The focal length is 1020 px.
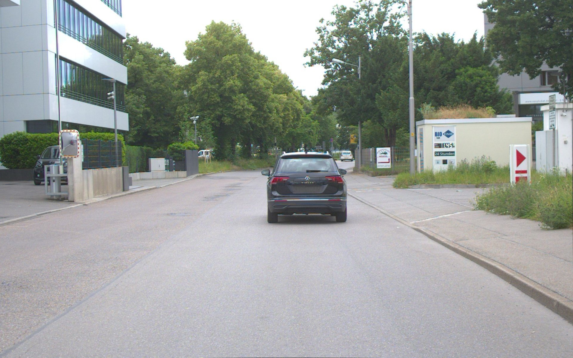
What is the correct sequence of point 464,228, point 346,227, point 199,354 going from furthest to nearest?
point 346,227, point 464,228, point 199,354

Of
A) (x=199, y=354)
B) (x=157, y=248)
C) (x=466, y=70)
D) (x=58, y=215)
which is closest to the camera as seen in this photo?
(x=199, y=354)

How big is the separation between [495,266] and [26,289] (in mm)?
5794

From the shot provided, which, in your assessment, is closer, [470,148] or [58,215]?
[58,215]

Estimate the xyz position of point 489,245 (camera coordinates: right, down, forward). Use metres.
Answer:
(3.13, 1.06, 15.59)

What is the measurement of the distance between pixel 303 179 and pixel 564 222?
6669mm

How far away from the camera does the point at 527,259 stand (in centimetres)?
1326

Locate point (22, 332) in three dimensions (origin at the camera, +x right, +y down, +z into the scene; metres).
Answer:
(-2.32, 1.38, 9.05)

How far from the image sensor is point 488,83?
62.0 m

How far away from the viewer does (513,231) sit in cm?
1757

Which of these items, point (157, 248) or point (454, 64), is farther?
point (454, 64)

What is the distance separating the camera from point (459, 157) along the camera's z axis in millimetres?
44122

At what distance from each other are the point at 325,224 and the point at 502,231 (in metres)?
5.42

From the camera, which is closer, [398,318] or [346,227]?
[398,318]

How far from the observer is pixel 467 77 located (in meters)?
62.7

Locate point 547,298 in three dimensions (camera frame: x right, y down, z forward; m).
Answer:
(2.64, 1.23, 10.27)

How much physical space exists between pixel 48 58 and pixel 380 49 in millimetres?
28264

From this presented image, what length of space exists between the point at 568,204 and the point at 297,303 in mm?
7985

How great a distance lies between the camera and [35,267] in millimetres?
14300

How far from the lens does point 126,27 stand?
75.4 meters

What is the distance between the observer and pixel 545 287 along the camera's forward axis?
10.6 metres

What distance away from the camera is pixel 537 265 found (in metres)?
12.5

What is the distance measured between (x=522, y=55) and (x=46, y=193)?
83.6 ft
